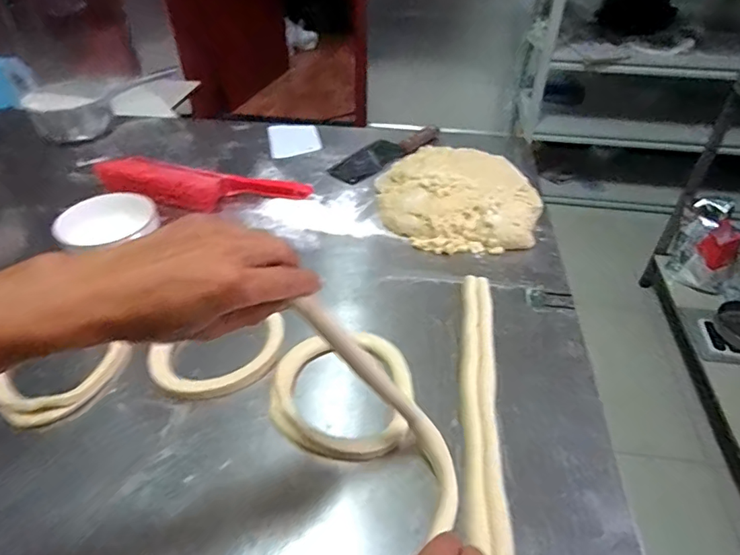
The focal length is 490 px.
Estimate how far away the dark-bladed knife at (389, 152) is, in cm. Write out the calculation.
Edge pixels: (338, 180), (435, 126)
Actual size across the line of sight ≈ 23.0 cm
Size in the image = √((435 - 338)² + (180 - 126)²) = 111 px
Depth = focal length × actual size / size in the image = 490 × 23.0 / 111 = 101.5 cm
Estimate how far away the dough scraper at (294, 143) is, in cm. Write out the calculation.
Edge pixels: (269, 143), (319, 135)
Actual size across the line of sight ≈ 11.4 cm
Size in the image = √((319 - 269)² + (143 - 135)²) = 51 px
Depth = focal length × actual size / size in the image = 490 × 11.4 / 51 = 109.5 cm
